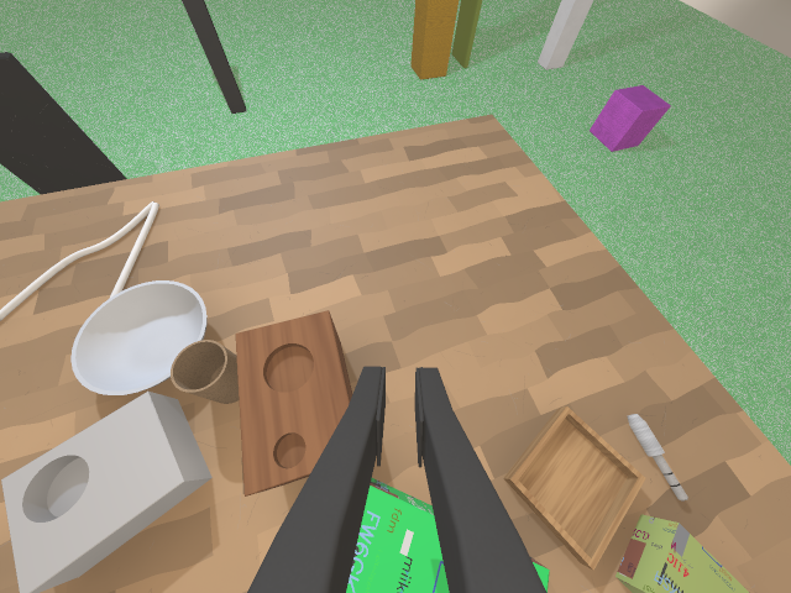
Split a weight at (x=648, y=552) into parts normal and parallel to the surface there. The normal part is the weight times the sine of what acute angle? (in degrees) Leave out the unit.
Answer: 0
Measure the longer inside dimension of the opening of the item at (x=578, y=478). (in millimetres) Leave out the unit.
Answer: 66
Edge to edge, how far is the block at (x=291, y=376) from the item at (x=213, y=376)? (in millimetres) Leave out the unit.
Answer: 13
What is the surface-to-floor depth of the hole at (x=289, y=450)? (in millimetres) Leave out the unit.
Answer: 6
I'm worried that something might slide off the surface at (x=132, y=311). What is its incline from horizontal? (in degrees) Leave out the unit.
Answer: 45
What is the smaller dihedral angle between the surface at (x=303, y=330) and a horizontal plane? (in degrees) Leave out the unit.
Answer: 0
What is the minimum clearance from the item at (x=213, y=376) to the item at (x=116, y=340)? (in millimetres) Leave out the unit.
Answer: 9
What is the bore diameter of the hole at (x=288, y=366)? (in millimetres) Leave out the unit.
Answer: 31
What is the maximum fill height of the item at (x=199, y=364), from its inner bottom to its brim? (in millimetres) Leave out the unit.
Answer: 47
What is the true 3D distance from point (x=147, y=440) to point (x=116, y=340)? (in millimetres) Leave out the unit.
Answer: 110
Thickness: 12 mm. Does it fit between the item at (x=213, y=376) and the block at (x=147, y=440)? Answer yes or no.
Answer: yes
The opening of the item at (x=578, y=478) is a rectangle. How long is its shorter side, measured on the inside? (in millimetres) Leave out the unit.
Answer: 58
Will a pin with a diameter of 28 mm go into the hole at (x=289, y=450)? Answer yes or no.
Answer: no
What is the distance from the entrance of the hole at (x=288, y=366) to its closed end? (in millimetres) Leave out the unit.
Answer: 6
